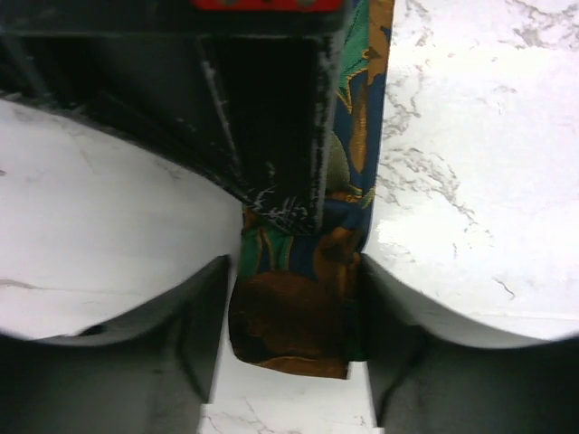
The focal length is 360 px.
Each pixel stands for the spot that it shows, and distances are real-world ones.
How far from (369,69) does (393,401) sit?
0.325 feet

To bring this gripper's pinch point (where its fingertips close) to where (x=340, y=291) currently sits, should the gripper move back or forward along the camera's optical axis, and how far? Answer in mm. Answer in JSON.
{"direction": "back", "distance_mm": 27}

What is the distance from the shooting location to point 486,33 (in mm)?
126

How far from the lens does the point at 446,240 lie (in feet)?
0.488

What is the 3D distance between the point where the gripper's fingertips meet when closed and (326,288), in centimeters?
3.0

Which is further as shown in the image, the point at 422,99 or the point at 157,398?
the point at 422,99

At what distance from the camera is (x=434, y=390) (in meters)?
0.065

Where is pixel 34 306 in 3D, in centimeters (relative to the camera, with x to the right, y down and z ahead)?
(-12.2, 4.1, 16.5)

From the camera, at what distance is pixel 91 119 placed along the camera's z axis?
8.3 cm

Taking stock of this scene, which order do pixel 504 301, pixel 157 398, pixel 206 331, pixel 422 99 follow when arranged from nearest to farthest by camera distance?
1. pixel 157 398
2. pixel 206 331
3. pixel 422 99
4. pixel 504 301

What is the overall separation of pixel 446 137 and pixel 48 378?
0.456 feet

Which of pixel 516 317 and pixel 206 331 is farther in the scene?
pixel 516 317

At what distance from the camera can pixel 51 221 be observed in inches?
6.01

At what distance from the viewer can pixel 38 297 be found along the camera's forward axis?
0.535 feet

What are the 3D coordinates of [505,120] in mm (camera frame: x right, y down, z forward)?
(80, -37, 135)

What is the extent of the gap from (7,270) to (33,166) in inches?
2.06

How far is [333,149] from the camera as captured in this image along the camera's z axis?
0.121 m

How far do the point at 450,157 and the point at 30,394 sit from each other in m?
0.142

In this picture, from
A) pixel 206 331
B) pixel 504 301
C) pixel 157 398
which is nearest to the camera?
pixel 157 398

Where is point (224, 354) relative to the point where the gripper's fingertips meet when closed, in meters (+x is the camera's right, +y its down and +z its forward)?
(-0.032, 0.046, 0.019)

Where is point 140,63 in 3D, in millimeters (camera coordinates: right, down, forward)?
(-34, -34, 77)

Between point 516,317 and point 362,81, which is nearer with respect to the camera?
point 362,81

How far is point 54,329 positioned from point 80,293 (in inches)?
1.00

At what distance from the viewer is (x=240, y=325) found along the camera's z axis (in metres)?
0.125

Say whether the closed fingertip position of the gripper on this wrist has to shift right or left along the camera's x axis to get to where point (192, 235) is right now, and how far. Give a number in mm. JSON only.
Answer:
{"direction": "left", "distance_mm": 42}

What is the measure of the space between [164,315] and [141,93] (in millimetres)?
53

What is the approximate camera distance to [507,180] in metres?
0.141
